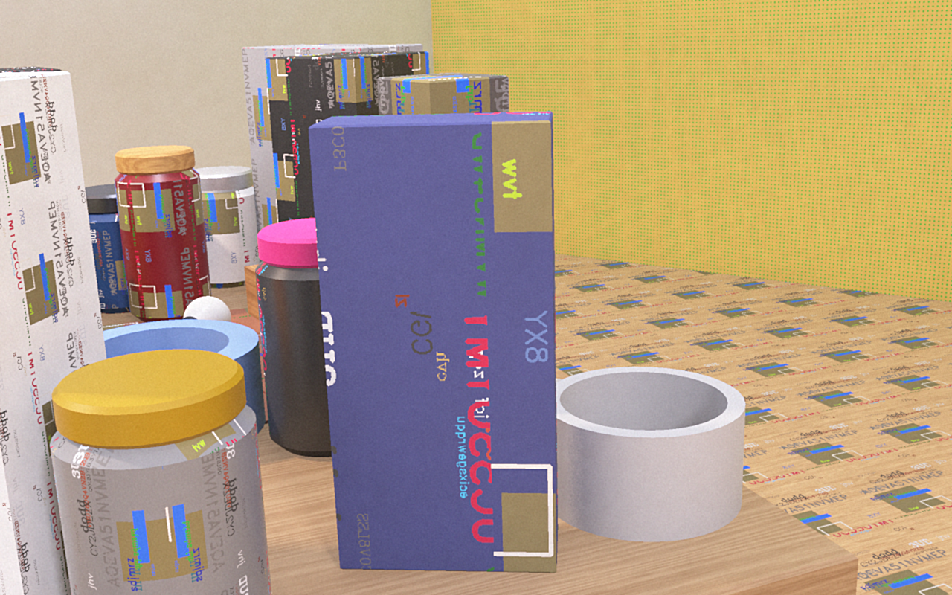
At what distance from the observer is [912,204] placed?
11.486 ft

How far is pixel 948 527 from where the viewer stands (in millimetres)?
2011

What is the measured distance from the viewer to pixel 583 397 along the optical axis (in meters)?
0.517

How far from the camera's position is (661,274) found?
13.042 feet

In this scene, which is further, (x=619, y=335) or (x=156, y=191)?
(x=619, y=335)

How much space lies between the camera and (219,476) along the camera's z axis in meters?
0.363

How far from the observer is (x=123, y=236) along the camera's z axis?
31.11 inches

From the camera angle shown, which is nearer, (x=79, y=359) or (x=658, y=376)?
(x=79, y=359)

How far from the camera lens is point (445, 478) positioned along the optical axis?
42.5cm

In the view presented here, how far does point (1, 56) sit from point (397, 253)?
296.5cm

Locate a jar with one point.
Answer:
(161,230)

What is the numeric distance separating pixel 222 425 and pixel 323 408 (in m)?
0.176

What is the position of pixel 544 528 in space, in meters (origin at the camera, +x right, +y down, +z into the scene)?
(0.027, 0.093, 0.427)

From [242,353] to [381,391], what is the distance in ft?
0.561

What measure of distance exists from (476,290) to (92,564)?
16.6cm

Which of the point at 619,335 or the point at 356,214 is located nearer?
the point at 356,214

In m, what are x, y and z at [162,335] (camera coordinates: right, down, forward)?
(-0.182, 0.022, 0.618)

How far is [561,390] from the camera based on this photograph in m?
0.501
